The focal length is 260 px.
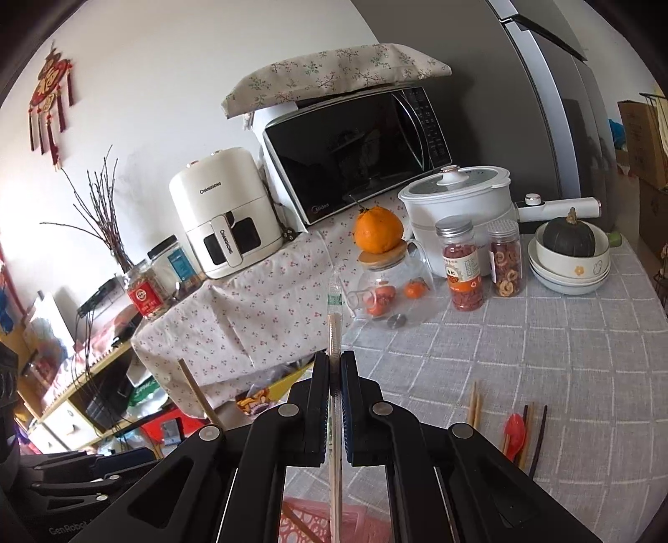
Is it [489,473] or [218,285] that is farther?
[218,285]

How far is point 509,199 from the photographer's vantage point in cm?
36.3

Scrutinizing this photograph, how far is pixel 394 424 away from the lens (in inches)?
2.73

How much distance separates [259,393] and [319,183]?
52.7 cm

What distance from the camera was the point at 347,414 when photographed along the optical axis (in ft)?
0.259

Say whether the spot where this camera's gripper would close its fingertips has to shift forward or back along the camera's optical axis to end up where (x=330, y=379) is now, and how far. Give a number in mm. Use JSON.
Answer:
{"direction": "back", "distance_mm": 20}

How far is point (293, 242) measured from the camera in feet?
2.062

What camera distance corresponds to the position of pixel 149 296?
52.8 centimetres

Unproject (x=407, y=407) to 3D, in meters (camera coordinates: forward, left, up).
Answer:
(0.288, -0.088, -0.140)

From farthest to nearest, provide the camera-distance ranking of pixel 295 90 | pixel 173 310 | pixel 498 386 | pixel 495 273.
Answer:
pixel 173 310
pixel 295 90
pixel 495 273
pixel 498 386

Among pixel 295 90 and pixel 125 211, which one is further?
pixel 125 211

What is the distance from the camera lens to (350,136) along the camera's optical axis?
0.507 m

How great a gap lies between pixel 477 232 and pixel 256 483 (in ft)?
1.393

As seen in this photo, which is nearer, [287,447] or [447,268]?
[287,447]

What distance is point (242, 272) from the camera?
1.934 ft

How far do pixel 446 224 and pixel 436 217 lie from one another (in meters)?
0.059

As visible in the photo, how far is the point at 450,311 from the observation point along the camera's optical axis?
404 mm

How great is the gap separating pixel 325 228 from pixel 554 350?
1.743ft

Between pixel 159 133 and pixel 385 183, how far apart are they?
76.9 centimetres

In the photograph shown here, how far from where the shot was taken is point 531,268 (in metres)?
0.353

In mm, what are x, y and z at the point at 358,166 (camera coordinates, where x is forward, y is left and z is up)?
(541, -52, 295)

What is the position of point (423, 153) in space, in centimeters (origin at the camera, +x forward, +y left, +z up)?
(56.8, -22.8, 36.5)

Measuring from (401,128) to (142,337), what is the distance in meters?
0.858

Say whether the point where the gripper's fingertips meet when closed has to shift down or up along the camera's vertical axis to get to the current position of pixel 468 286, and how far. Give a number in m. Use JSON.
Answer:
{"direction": "up", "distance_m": 0.048}

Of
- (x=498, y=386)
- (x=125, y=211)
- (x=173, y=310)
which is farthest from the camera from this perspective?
(x=125, y=211)

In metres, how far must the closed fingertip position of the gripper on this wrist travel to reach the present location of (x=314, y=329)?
0.521

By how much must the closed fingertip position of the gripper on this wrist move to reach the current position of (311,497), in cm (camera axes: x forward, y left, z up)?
(9.6, 2.8, -19.6)
